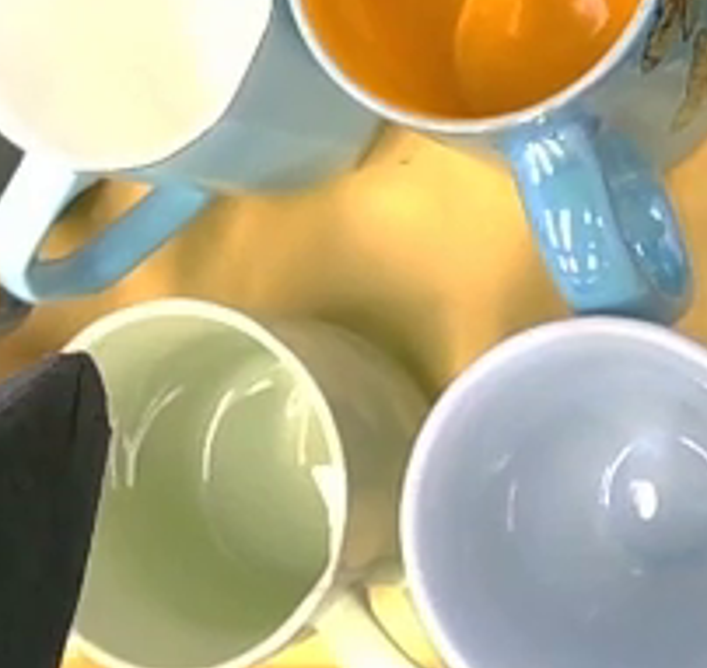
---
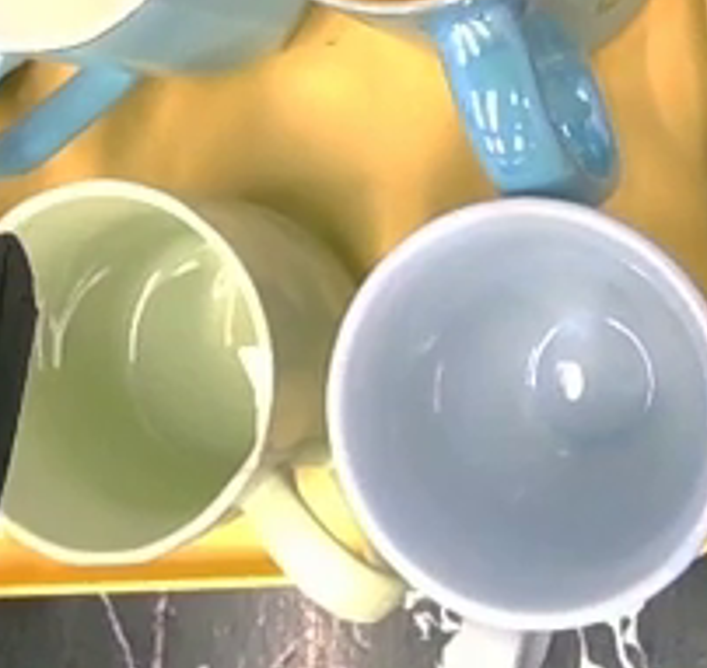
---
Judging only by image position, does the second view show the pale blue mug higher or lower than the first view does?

Higher

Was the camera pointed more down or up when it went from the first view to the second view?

Down

